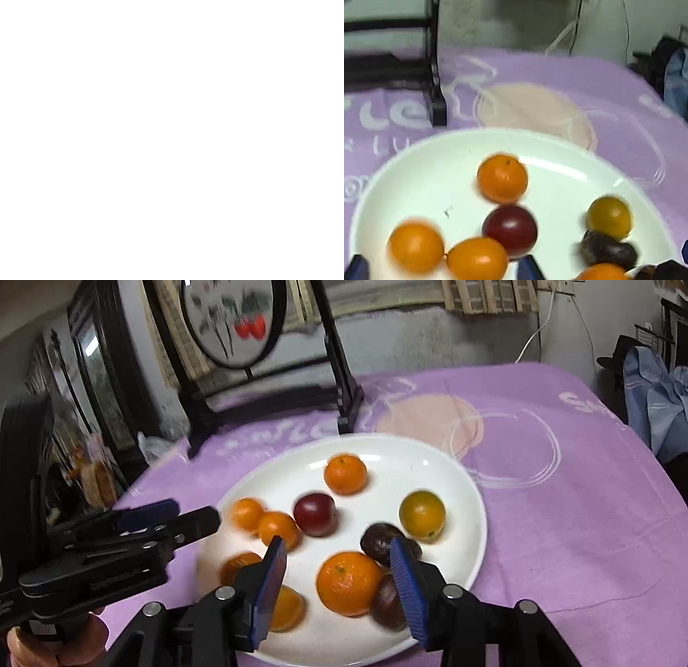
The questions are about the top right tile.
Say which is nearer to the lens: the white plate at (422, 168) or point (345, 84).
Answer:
white plate at (422, 168)
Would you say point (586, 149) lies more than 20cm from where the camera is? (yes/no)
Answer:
yes
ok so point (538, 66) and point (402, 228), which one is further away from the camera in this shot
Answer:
point (538, 66)
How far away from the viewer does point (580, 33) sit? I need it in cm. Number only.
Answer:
117.2
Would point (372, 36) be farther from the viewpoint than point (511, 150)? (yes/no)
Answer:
yes
